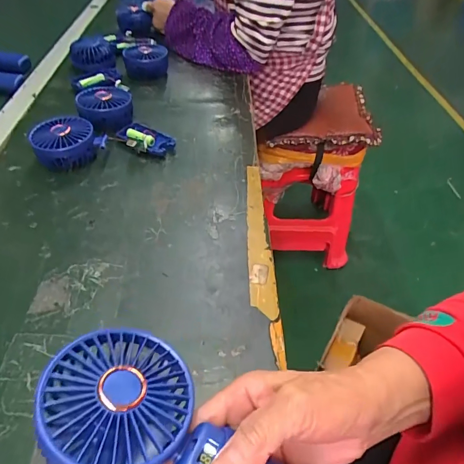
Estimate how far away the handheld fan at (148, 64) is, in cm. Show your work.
Opposite edges: (123, 62), (168, 62)
Actual size: about 8.7 cm
Apparent size = 168 - 123 = 45 px
Focal length: about 370 px
Distance = focal length * actual size / apparent size = 370 * 8.7 / 45 = 71.5 cm
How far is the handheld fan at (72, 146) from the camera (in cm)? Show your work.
Opposite edges: (28, 139), (107, 139)
Actual size: about 11.3 cm
Apparent size = 107 - 28 = 79 px
Distance = focal length * actual size / apparent size = 370 * 11.3 / 79 = 52.9 cm
